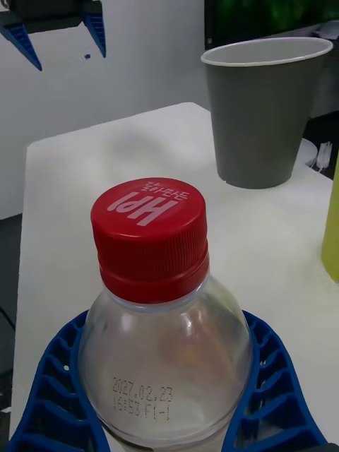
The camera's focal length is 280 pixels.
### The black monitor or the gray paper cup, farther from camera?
black monitor

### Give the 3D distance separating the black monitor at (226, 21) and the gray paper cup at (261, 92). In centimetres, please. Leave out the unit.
134.8

